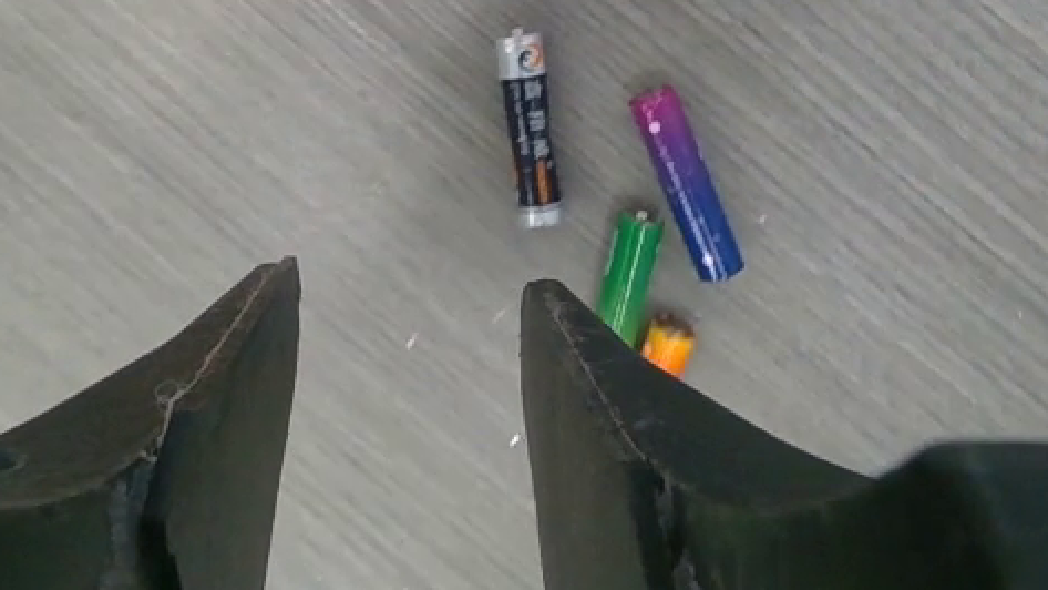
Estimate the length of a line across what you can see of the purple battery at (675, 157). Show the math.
Actual span ≈ 4.3 cm
Opposite edges: (649, 91), (724, 278)
Apparent span = √((724 - 649)² + (278 - 91)²) = 201 px
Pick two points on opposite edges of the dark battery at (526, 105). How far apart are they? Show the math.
Actual span ≈ 4.3 cm
Opposite edges: (518, 29), (540, 228)
Apparent span = √((540 - 518)² + (228 - 29)²) = 200 px
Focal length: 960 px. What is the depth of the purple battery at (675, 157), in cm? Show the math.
Distance = focal length × actual span / apparent span = 960 × 4.3 / 201 = 20.5 cm
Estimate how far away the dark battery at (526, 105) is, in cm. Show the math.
Distance = focal length × actual span / apparent span = 960 × 4.3 / 200 = 20.6 cm
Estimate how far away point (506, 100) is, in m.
0.206
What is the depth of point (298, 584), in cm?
25.2
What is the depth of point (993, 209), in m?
0.201
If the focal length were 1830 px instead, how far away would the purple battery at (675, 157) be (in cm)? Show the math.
Distance = focal length × actual span / apparent span = 1830 × 4.3 / 201 = 39.1 cm
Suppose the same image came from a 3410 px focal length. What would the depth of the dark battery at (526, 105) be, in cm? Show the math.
Distance = focal length × actual span / apparent span = 3410 × 4.3 / 200 = 73.3 cm
